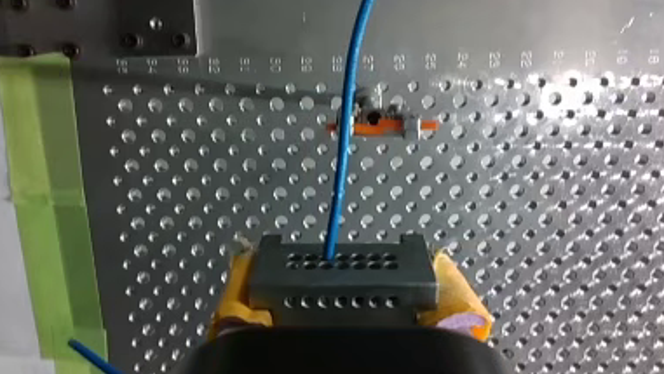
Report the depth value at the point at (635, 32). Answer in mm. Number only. 331
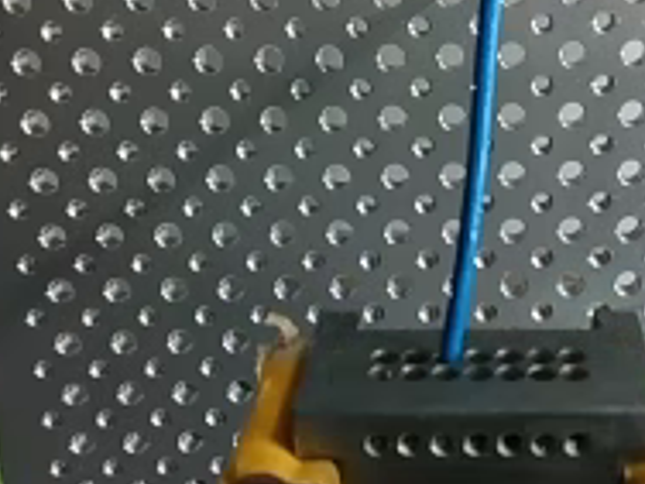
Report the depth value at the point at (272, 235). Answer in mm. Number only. 364
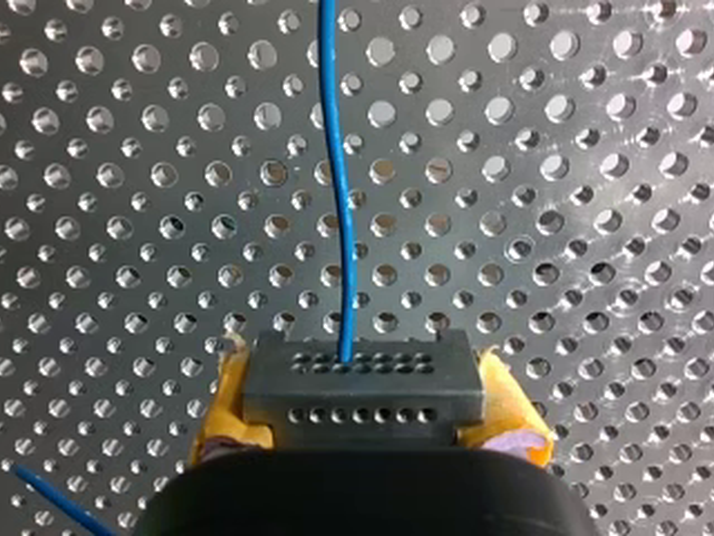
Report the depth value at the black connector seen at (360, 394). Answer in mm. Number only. 113
